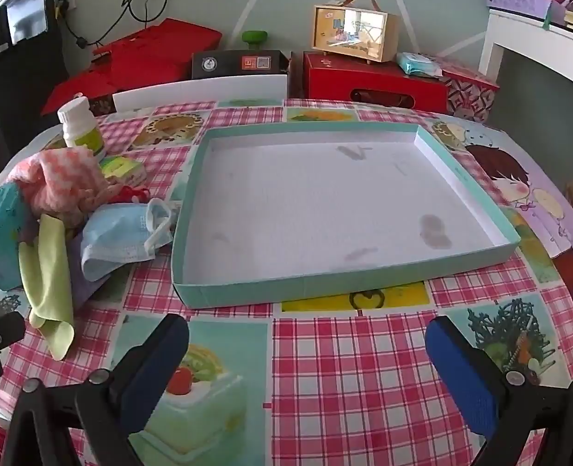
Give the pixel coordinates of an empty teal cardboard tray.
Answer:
[299, 288]

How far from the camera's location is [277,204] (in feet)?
0.884

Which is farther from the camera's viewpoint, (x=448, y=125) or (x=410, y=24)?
(x=410, y=24)

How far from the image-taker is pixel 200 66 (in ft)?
1.586

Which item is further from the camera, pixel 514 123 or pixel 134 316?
pixel 514 123

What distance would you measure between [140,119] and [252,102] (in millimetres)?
210

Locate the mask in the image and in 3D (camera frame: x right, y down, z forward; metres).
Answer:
(119, 238), at (-0.138, 0.004, 0.205)

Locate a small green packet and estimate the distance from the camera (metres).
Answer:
(124, 168), 0.291 metres

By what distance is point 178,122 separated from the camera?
420mm

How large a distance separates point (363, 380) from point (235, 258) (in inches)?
5.23

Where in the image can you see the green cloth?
[47, 277]

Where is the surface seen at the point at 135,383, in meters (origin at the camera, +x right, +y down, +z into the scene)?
(-0.044, 0.043, 0.065)

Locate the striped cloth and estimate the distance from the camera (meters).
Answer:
[64, 180], 0.185 meters

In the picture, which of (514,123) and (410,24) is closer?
(410,24)

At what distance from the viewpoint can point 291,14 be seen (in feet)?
2.063

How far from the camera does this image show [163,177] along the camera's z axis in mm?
312

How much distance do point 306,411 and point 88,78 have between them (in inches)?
34.35

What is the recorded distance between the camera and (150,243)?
20.3 cm

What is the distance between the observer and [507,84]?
2.206 ft

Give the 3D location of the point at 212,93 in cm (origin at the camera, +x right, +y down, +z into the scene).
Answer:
(-15.3, -28.2, 51.5)

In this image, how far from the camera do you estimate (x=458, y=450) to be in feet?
0.362

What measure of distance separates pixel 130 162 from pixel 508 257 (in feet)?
1.392
